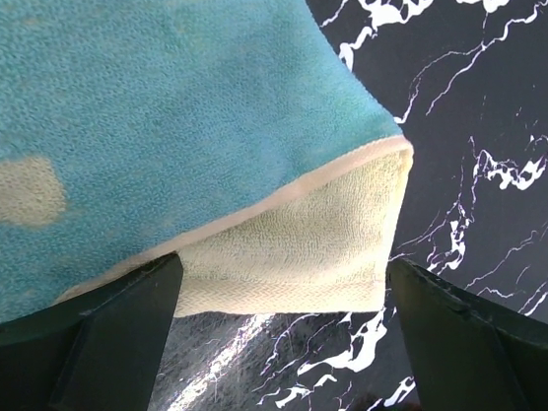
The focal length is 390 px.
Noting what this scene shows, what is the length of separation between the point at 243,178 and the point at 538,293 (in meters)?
0.251

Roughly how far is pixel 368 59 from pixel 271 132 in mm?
63

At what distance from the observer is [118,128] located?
12.1 centimetres

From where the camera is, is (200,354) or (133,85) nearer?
(133,85)

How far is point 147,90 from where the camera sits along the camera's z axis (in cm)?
12.2

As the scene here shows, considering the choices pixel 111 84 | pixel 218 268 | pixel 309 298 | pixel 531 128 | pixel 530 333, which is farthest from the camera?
pixel 531 128

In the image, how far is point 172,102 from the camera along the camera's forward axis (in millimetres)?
126

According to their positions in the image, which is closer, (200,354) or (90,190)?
(90,190)

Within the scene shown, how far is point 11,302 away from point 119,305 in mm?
48

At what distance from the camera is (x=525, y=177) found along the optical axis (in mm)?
233

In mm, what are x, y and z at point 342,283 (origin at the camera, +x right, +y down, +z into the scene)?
(32, 36, 177)

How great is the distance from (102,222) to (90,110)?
0.035 meters

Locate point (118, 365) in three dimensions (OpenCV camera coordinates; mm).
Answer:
(-40, 41, 99)

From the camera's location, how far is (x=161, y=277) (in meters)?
0.131

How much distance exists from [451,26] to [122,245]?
7.04 inches

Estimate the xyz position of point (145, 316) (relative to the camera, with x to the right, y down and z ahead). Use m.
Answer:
(-0.039, 0.034, 0.117)

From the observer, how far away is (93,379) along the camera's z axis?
0.086 m

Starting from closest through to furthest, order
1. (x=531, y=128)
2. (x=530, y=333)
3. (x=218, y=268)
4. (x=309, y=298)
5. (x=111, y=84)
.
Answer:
1. (x=530, y=333)
2. (x=111, y=84)
3. (x=218, y=268)
4. (x=309, y=298)
5. (x=531, y=128)

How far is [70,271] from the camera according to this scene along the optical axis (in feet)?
0.414

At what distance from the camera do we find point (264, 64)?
0.136 metres

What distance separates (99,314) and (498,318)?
9.3 cm

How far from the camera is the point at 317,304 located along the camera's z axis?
176mm

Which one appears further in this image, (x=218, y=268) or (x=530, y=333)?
(x=218, y=268)
